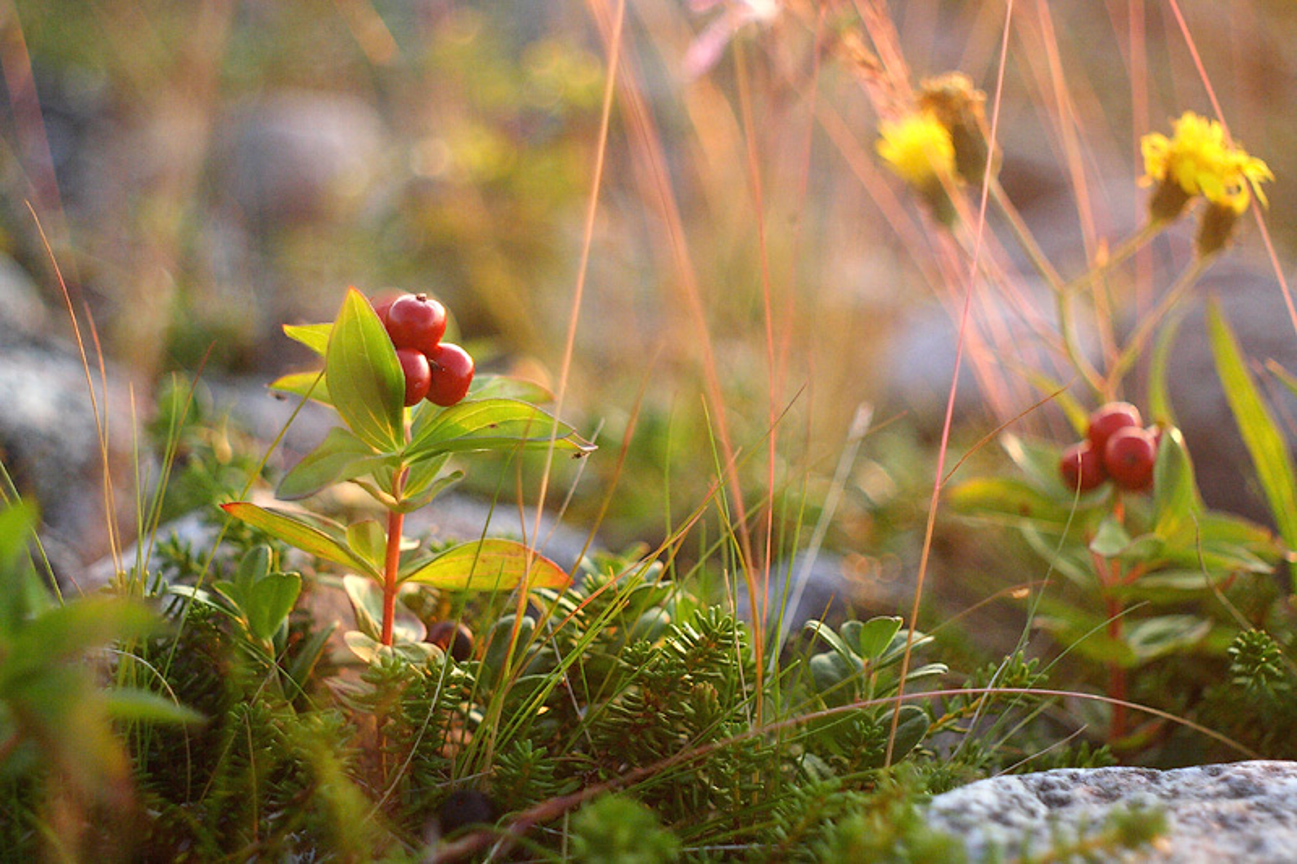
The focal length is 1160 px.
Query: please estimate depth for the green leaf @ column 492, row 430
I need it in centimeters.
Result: 25.6 cm
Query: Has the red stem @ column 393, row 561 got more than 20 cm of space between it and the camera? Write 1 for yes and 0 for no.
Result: 1
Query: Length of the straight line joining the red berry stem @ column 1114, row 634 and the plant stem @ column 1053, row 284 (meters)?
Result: 0.104 m
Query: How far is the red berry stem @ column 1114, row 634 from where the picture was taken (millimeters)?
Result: 316 mm
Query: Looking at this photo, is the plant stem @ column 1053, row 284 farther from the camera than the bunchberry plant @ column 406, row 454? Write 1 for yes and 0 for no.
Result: 1
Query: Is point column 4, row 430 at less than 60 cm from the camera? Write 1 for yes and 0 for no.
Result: 1
